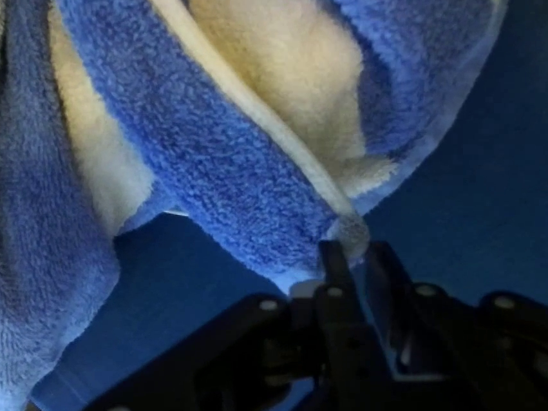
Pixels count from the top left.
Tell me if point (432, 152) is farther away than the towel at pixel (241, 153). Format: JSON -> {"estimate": true}
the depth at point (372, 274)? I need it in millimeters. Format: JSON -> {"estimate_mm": 158}
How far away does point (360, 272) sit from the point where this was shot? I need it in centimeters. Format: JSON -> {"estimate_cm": 22.9}
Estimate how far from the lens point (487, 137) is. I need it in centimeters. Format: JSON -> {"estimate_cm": 21.3}
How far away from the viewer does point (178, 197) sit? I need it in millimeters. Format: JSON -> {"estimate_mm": 171}
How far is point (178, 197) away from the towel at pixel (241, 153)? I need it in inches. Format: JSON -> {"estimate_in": 1.2}
